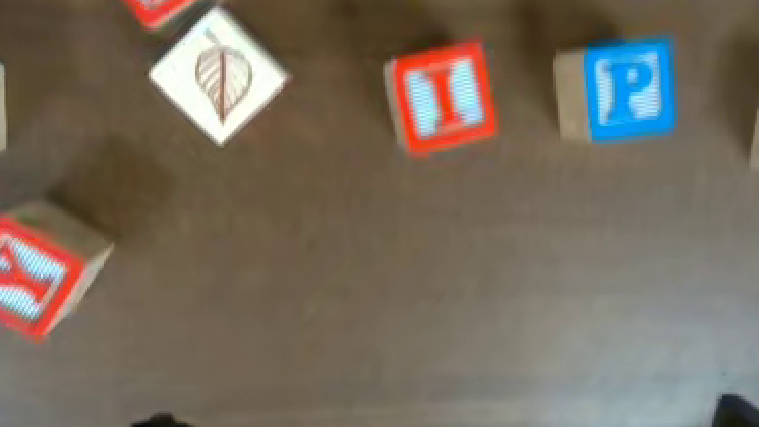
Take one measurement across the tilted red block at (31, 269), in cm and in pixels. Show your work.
Physical size ≈ 4.1 cm
Edges: (1, 321), (66, 211)
Apparent size = √((66 - 1)² + (321 - 211)²) = 128 px
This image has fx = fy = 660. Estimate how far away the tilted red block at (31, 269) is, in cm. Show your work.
Distance = focal length · physical size / apparent size = 660 · 4.1 / 128 = 21.1 cm
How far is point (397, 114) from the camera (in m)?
0.219
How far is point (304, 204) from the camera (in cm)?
24.4
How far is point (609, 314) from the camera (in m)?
0.270
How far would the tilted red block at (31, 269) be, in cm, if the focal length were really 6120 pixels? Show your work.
Distance = focal length · physical size / apparent size = 6120 · 4.1 / 128 = 196.0 cm
